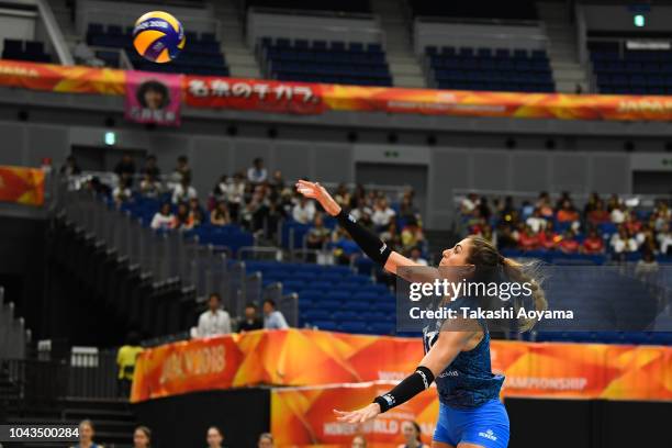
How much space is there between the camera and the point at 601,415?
1803cm

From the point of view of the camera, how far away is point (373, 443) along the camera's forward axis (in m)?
18.6

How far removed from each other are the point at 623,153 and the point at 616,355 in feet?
76.7

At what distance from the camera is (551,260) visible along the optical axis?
29.4m

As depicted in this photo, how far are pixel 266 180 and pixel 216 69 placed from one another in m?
7.64

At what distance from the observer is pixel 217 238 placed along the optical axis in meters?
29.8

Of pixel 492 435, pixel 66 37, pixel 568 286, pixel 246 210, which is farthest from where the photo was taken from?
pixel 66 37

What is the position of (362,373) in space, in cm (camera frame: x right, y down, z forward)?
(41, 228, 2073)

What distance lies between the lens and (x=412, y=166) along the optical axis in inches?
1718

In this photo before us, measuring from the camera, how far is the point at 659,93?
4444 centimetres

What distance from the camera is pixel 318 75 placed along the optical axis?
43.7 m

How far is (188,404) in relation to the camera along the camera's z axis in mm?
21938

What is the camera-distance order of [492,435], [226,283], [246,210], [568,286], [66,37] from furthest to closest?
[66,37] > [246,210] > [226,283] > [568,286] > [492,435]

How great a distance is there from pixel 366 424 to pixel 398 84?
26.9 m

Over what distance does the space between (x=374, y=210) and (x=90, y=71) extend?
11.0 meters

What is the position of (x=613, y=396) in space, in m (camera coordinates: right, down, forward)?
(4.30, 2.68, 21.12)

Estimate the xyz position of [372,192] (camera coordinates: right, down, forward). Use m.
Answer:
(0.94, -0.80, 34.84)

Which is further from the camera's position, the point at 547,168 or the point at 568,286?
the point at 547,168

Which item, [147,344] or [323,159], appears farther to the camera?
[323,159]

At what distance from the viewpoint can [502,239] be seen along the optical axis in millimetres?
32062

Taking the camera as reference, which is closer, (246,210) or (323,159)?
(246,210)

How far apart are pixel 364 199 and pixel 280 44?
12.7 m

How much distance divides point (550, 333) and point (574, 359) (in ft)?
11.1
